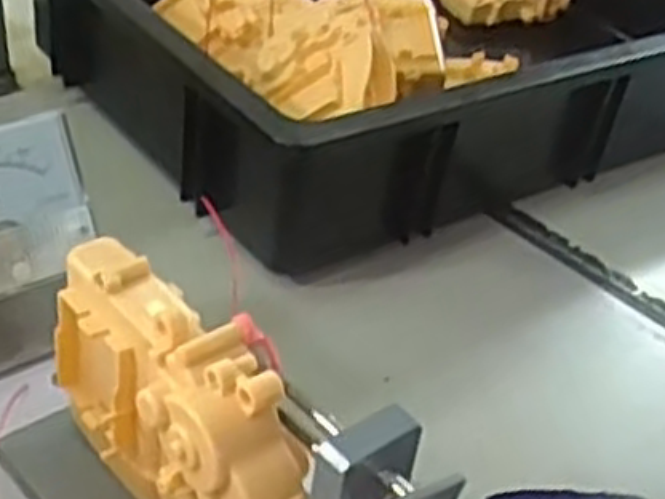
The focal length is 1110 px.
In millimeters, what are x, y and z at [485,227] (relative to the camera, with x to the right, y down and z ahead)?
(84, -12, 615)

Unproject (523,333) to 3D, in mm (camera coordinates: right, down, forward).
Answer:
(94, 42, 551)

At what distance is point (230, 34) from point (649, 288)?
265 millimetres

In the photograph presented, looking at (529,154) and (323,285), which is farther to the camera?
(529,154)

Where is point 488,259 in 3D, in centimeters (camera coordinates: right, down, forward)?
(8.2, 0.6, 59.0)

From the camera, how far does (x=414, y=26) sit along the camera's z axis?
64.8 centimetres

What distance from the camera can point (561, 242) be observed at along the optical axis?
61.9cm

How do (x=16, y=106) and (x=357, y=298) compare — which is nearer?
(x=357, y=298)

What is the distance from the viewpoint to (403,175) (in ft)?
1.819

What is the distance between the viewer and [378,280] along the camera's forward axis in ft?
1.841

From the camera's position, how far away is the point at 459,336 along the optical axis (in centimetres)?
53.5

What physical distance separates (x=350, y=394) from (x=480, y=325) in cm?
8.2

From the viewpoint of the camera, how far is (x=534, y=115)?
604 mm

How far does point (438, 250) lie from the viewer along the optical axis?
23.05 inches

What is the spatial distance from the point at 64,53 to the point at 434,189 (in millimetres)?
242

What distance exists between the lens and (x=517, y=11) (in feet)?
2.705

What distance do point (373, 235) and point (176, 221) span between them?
0.338 ft

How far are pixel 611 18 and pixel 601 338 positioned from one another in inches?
15.65

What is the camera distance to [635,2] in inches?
33.86

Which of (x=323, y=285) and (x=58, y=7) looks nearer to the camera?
(x=323, y=285)
